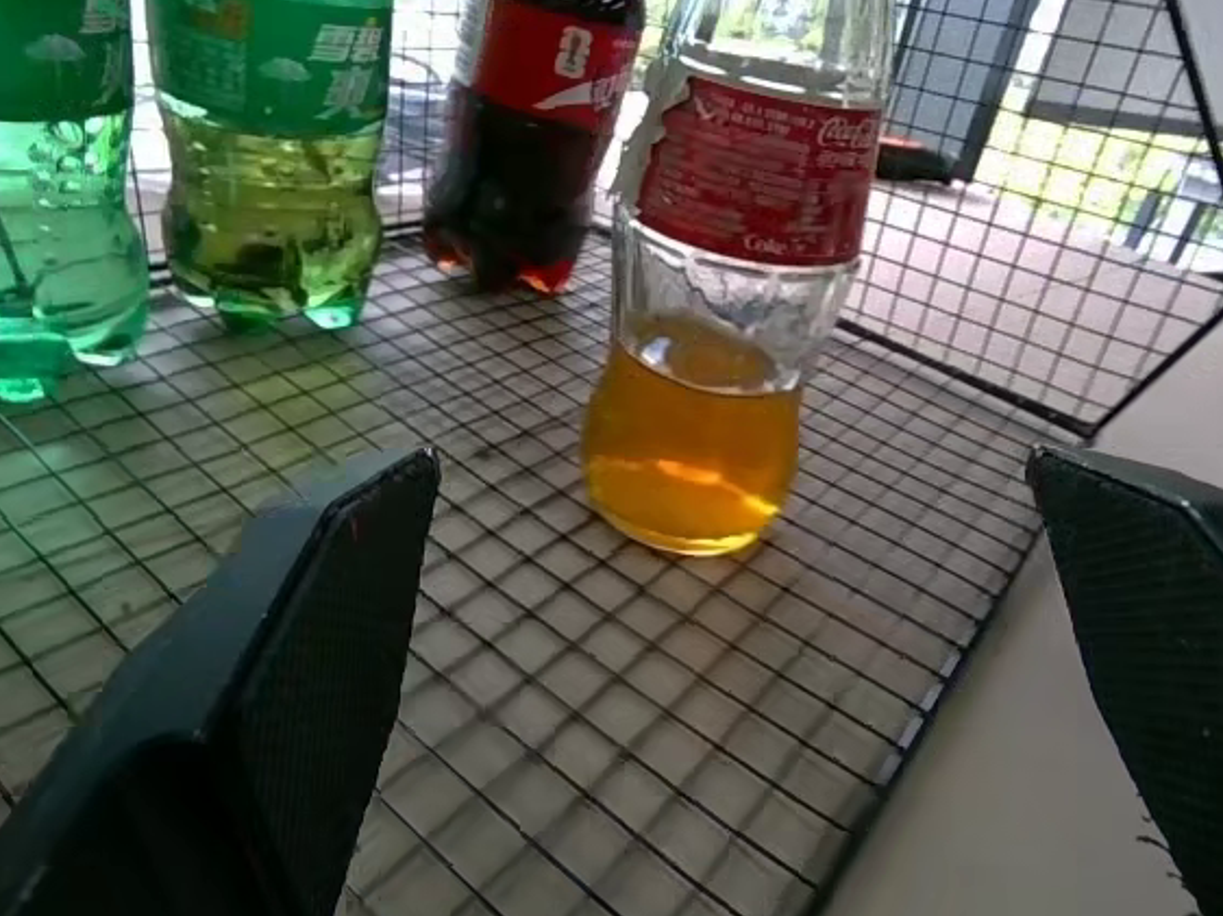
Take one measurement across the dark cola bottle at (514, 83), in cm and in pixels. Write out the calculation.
Real size ≈ 5.8 cm
Edges: (456, 69), (619, 109)
Size in the image = √((619 - 456)² + (109 - 69)²) = 168 px
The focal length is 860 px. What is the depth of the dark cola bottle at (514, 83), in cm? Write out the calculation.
Depth = focal length · real size / size in the image = 860 · 5.8 / 168 = 29.7 cm
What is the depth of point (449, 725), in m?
0.159
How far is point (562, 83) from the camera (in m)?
0.291
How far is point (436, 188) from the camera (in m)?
0.320
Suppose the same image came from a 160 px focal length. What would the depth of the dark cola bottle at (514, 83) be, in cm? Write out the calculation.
Depth = focal length · real size / size in the image = 160 · 5.8 / 168 = 5.5 cm
